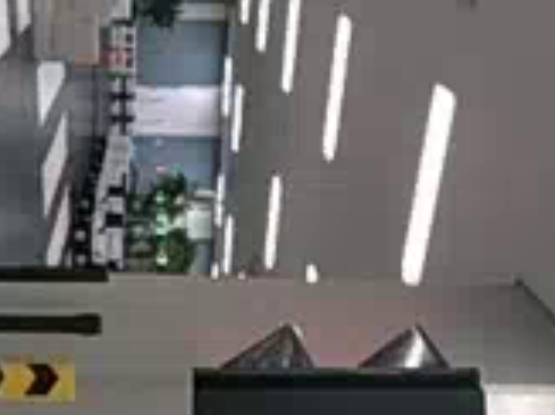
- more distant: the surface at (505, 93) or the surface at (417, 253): The surface at (417, 253).
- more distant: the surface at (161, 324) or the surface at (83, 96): The surface at (83, 96).
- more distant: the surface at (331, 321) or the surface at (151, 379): The surface at (331, 321).
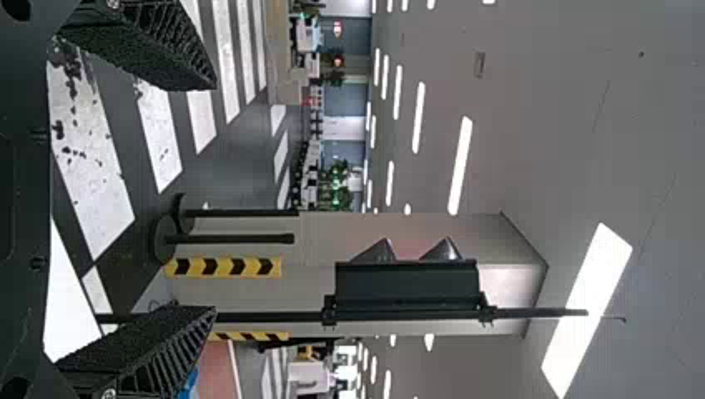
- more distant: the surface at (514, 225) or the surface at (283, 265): The surface at (514, 225).
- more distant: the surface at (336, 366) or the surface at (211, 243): The surface at (336, 366).
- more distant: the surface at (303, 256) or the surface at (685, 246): The surface at (303, 256).
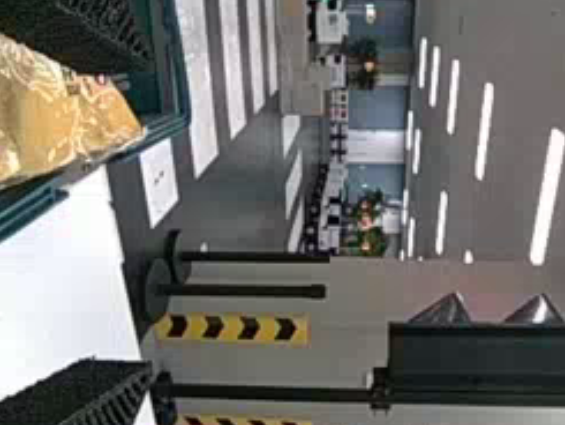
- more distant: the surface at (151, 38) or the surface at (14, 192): The surface at (151, 38).
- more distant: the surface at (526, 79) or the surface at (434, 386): The surface at (526, 79).
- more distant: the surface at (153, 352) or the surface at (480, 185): The surface at (480, 185).
